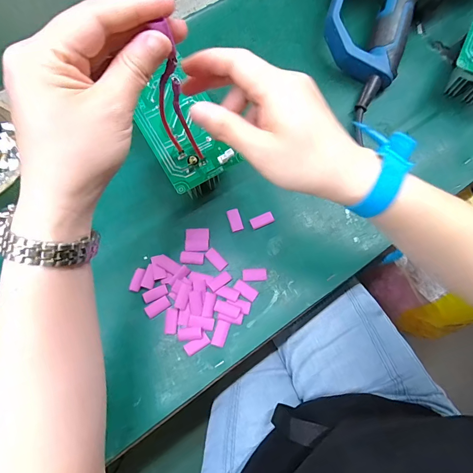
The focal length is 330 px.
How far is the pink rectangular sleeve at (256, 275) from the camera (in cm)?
34.5
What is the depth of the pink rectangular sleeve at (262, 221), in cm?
36.2
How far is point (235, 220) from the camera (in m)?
0.361
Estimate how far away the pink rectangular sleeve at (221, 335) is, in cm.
32.6
